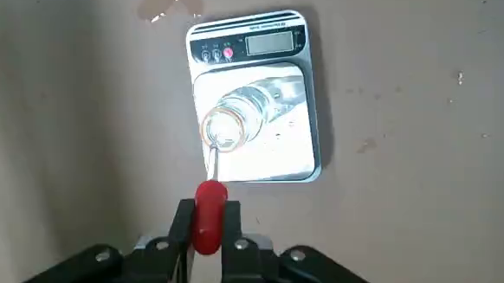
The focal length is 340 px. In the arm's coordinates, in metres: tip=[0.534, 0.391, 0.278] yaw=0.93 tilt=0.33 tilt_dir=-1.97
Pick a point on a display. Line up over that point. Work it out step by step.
Display: at (269, 44)
Where the gripper would land: (289, 107)
Error right in the image ≈ -0.025 m
Error up in the image ≈ 0.071 m
Image right, in the arm's axes = (cos(yaw), sin(yaw)) = (cos(0.93), sin(0.93)) = (0.598, 0.802)
Image up, in the arm's axes = (-sin(yaw), cos(yaw)) = (-0.802, 0.598)
Move = error right × image right + error up × image up = -0.025 × (0.598, 0.802) + 0.071 × (-0.802, 0.598) = (-0.072, 0.022) m
New position = tip + move = (0.534, 0.391) + (-0.072, 0.022) = (0.462, 0.413) m
Distance to move = √((-0.072)² + 0.022²) = 0.075 m
Lined up before moving (within 0.02 m)? 0.075 ≥ 0.02, so no
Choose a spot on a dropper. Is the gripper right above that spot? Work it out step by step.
Dropper: at (209, 223)
Where the gripper would land: (289, 107)
Error right in the image ≈ 0.006 m (measured parallel to the ground, though from here the point appears left of the landing spot)
Error up in the image ≈ 0.008 m (measured parallel to the ground, though from here the point appears below the landing spot)
Image right, in the arm's axes = (cos(yaw), sin(yaw)) = (cos(0.93), sin(0.93)) = (0.598, 0.802)
Image up, in the arm's axes = (-sin(yaw), cos(yaw)) = (-0.802, 0.598)
Move = error right × image right + error up × image up = 0.006 × (0.598, 0.802) + 0.008 × (-0.802, 0.598) = (-0.003, 0.010) m
New position = tip + move = (0.534, 0.391) + (-0.003, 0.010) = (0.531, 0.401) m
Distance to move = √((-0.003)² + 0.010²) = 0.010 m
Lined up (within 0.02 m)? 0.010 < 0.02, so yes
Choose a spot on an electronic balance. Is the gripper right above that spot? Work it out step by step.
Electronic balance: at (285, 158)
Where the gripper would land: (289, 107)
Error right in the image ≈ -0.003 m
Error up in the image ≈ -0.062 m
Image right, in the arm's axes = (cos(yaw), sin(yaw)) = (cos(0.93), sin(0.93)) = (0.598, 0.802)
Image up, in the arm's axes = (-sin(yaw), cos(yaw)) = (-0.802, 0.598)
Move = error right × image right + error up × image up = -0.003 × (0.598, 0.802) + (-0.062) × (-0.802, 0.598) = (0.048, -0.039) m
New position = tip + move = (0.534, 0.391) + (0.048, -0.039) = (0.582, 0.352) m
Distance to move = √(0.048² + (-0.039)²) = 0.062 m
Lined up (within 0.02 m)? 0.062 ≥ 0.02, so no
